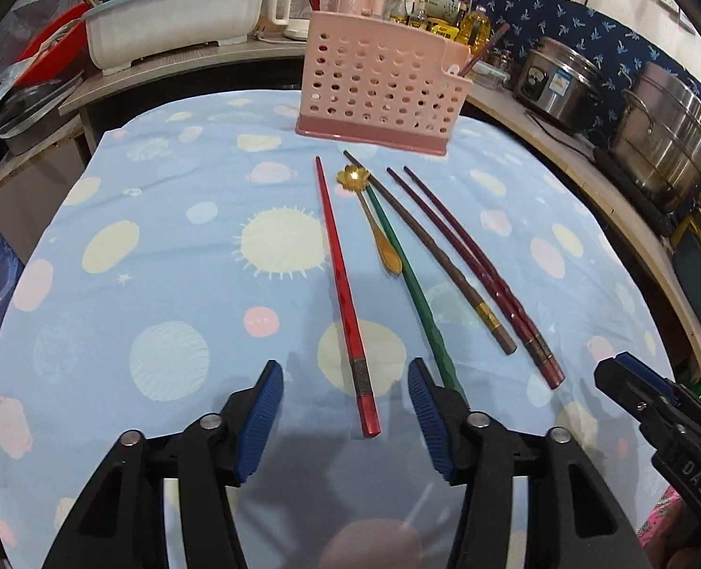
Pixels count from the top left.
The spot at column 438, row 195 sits 25.9 cm from the camera.
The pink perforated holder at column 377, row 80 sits 24.6 cm from the camera.
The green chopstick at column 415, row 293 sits 17.9 cm from the camera.
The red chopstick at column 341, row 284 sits 17.3 cm from the camera.
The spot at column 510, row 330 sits 17.8 cm from the camera.
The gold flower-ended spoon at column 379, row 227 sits 21.3 cm from the camera.
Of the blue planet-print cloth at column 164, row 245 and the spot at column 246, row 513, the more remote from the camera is the blue planet-print cloth at column 164, row 245.
